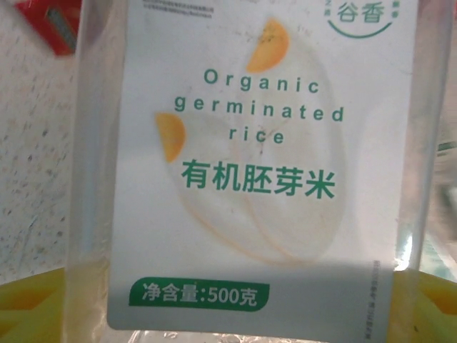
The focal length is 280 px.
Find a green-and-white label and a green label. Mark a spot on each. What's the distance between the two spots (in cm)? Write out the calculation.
Green-and-white label: at (265, 107), depth ≈ 5.9 cm
Green label: at (151, 292), depth ≈ 5.8 cm
Gap in the image plane ≈ 4.6 cm
Depth gap = 5.9 - 5.8 = 0.1 cm
Straight-line distance = sqrt(gap in the image plane^2 + depth gap^2) = sqrt(4.6^2 + 0.1^2) = 4.6 cm
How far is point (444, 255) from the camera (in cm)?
20.9
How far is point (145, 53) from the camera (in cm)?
5.8
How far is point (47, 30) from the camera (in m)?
0.16
